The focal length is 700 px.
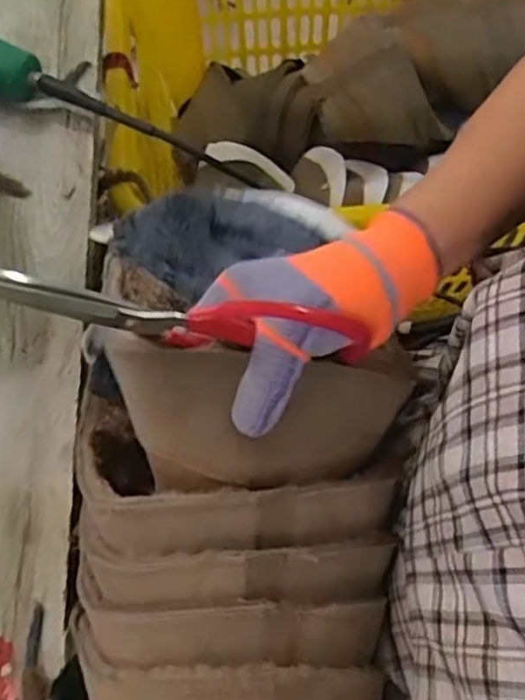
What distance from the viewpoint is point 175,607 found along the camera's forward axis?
320mm

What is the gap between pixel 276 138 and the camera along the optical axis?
1.016m

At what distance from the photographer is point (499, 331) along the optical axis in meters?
0.269

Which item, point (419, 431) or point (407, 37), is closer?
point (419, 431)

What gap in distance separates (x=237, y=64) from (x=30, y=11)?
0.553 m

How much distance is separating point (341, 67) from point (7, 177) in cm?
52.6

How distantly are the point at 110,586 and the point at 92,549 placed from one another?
21 mm

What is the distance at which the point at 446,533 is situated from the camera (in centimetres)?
29.2

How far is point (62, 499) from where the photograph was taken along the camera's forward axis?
1.418 feet

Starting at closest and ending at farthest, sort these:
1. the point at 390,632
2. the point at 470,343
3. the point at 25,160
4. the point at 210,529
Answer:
1. the point at 470,343
2. the point at 210,529
3. the point at 390,632
4. the point at 25,160

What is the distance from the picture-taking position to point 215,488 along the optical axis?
1.110 ft

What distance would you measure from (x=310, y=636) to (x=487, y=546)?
0.361 ft

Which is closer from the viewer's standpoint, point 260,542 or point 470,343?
point 470,343

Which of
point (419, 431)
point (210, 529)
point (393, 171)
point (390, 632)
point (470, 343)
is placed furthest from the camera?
point (393, 171)

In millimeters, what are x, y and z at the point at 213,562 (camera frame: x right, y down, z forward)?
(-22, 98, 327)

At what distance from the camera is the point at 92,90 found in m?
0.553

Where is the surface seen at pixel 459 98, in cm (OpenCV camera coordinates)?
(26.8, -34.0, 93.0)

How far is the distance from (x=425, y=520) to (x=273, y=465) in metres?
0.078

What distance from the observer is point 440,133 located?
0.946 meters

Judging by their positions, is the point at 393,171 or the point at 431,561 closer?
the point at 431,561

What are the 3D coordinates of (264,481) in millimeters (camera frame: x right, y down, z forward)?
(2, 65, 346)

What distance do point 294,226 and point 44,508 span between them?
24.5cm

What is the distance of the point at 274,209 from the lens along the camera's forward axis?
1.649ft
